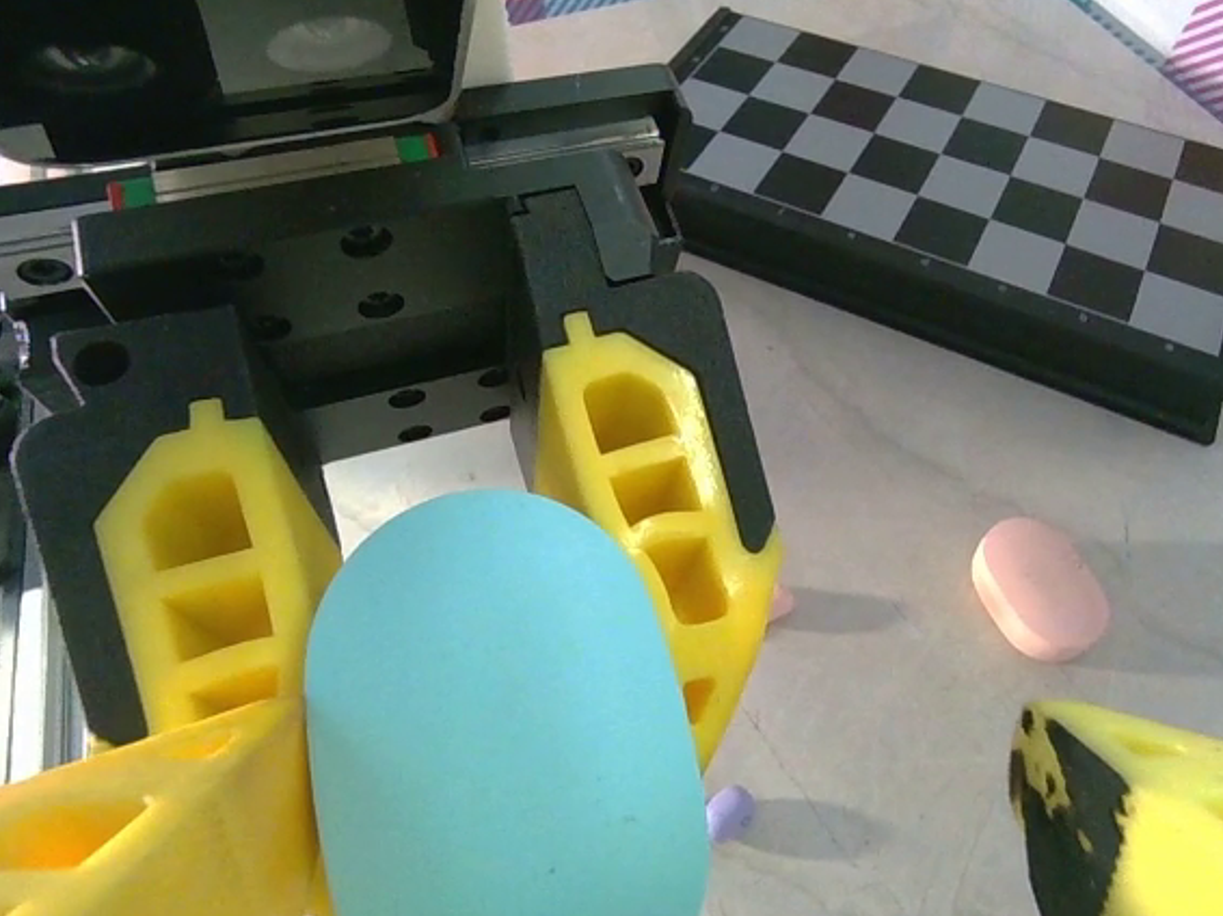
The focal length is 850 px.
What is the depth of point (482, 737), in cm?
8.9
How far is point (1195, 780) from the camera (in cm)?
7.0
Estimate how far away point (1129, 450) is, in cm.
41.1
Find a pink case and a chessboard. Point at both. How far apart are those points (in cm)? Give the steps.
Pink case: pixel (1040, 586), depth ≈ 34.3 cm
Chessboard: pixel (995, 189), depth ≈ 45.8 cm
Difference across the image ≈ 19.6 cm
Depth difference = 45.8 − 34.3 = 11.5 cm
Straight-line distance = √(difference across the image² + depth difference²) = √(19.6² + 11.5²) = 22.7 cm
